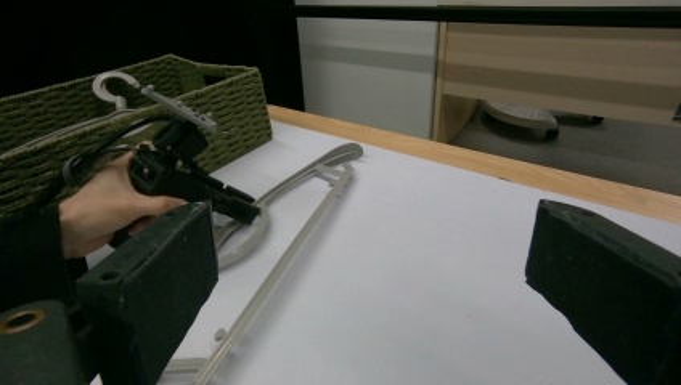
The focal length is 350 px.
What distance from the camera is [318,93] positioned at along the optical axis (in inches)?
71.89

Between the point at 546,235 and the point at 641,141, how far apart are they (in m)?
2.08

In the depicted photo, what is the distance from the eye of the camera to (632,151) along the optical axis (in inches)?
61.73

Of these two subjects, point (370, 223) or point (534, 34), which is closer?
point (370, 223)

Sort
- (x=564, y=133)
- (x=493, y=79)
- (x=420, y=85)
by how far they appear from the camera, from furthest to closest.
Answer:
(x=564, y=133), (x=420, y=85), (x=493, y=79)

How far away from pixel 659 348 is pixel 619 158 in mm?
1900

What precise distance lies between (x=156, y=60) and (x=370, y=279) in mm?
589

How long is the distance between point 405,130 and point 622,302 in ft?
5.44

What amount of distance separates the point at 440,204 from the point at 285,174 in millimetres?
220

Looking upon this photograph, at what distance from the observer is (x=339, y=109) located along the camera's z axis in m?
1.81

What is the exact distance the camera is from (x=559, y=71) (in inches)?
48.26

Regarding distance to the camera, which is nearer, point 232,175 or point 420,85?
point 232,175

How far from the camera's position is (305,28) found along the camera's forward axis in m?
1.67

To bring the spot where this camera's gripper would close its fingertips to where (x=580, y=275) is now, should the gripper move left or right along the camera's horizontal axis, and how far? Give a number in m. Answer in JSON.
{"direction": "right", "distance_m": 0.044}

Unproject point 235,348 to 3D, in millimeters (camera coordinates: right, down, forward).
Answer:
(-85, 127, 282)

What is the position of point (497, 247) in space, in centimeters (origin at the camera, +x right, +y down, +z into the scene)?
(15.8, 5.6, 35.1)

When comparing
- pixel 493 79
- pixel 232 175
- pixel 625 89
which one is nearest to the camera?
pixel 232 175

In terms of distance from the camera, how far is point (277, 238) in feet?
1.28

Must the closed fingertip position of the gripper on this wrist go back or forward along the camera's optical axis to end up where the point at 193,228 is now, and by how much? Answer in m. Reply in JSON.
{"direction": "back", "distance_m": 0.028}

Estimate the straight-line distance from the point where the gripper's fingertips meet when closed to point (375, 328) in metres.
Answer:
0.21

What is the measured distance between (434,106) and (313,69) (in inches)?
25.22

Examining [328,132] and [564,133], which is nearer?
[328,132]

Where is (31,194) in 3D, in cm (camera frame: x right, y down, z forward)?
(-32.2, 0.3, 36.2)

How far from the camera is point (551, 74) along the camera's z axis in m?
1.25

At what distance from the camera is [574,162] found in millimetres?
1538

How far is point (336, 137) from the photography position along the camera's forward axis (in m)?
0.58

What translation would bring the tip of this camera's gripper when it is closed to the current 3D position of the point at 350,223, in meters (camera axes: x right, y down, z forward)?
(0.004, 0.030, 0.288)
